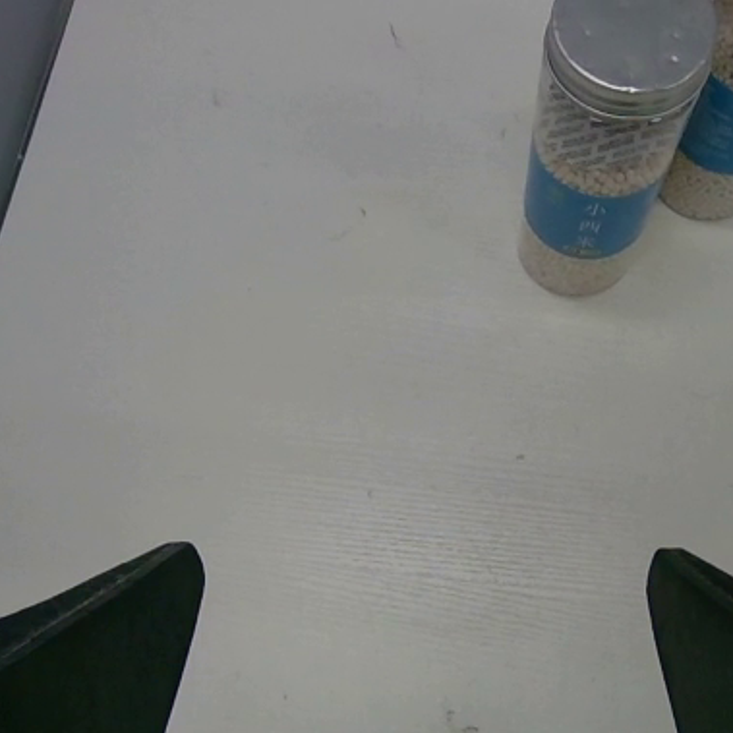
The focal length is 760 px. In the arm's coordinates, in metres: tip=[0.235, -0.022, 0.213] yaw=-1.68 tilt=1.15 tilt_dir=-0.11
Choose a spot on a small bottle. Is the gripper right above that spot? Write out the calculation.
Small bottle: at (625, 64)
Going straight down, the gripper lands at: (444, 630)
Error right in the image ≈ 0.060 m
Error up in the image ≈ 0.170 m
Image right, in the arm's axes = (cos(yaw), sin(yaw)) = (cos(-1.68), sin(-1.68)) = (-0.109, -0.994)
Image up, in the arm's axes = (-sin(yaw), cos(yaw)) = (0.994, -0.109)
Move = error right · image right + error up · image up = 0.060 · (-0.109, -0.994) + 0.170 · (0.994, -0.109) = (0.162, -0.078) m
New position = tip + move = (0.235, -0.022) + (0.162, -0.078) = (0.397, -0.100) m
Length of the move = √(0.162² + (-0.078)²) = 0.180 m
Lined up (within 0.02 m)? 0.180 ≥ 0.02, so no
